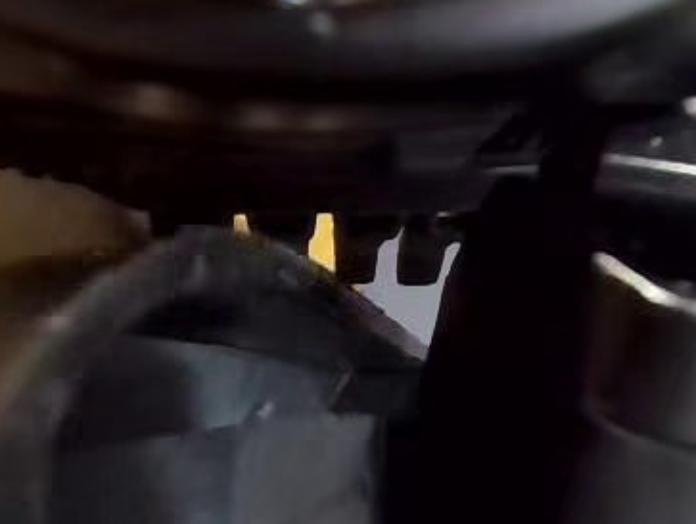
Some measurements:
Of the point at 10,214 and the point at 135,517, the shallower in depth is the point at 135,517.
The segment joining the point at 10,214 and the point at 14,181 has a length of 0.008 meters.
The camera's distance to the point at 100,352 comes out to 0.074 meters.
